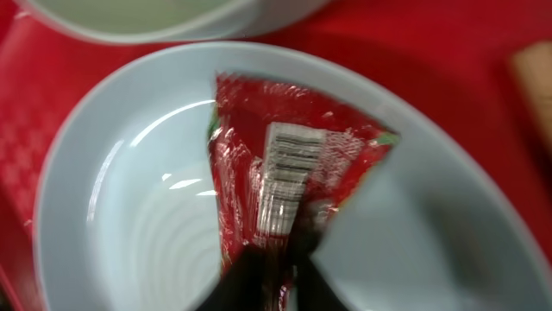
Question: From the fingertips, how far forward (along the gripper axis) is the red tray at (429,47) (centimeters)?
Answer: 1.0 centimeters

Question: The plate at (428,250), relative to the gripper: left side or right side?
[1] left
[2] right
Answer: 2

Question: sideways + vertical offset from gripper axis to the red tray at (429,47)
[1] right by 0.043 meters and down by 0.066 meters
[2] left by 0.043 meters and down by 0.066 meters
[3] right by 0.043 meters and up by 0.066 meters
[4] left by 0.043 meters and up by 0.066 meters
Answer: 3

